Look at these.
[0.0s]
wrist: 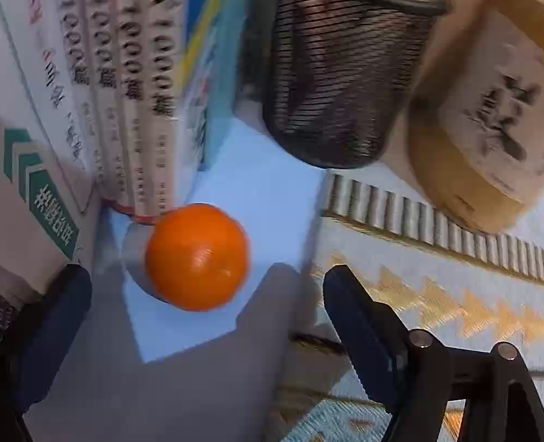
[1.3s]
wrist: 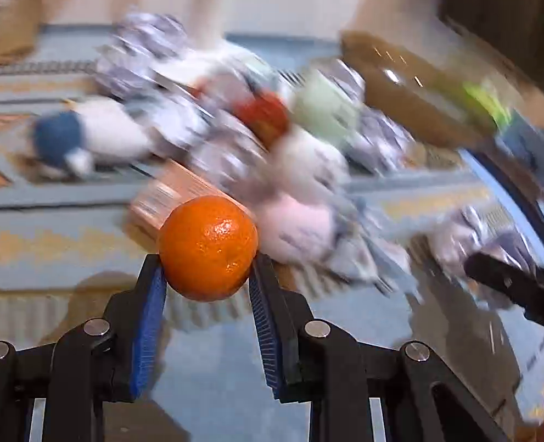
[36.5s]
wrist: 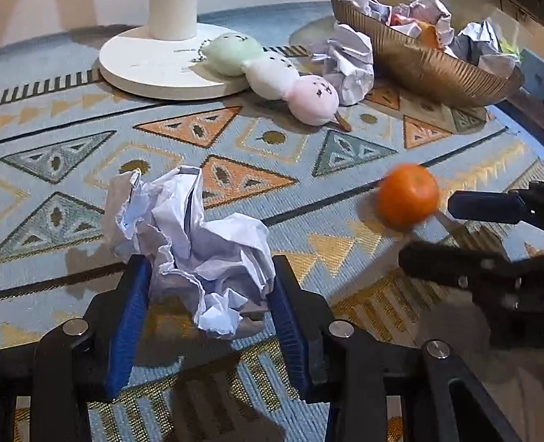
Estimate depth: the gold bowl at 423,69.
It's 268 millimetres away.
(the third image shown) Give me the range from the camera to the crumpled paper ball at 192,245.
Around 113 millimetres.
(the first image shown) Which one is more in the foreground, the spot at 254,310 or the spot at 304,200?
The spot at 254,310, it seems.
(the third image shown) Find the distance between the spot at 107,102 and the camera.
It's roughly 222 millimetres from the lens.
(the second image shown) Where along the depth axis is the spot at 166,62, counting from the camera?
Roughly 304 millimetres from the viewpoint.
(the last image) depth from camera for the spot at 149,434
Its depth is about 102 millimetres.
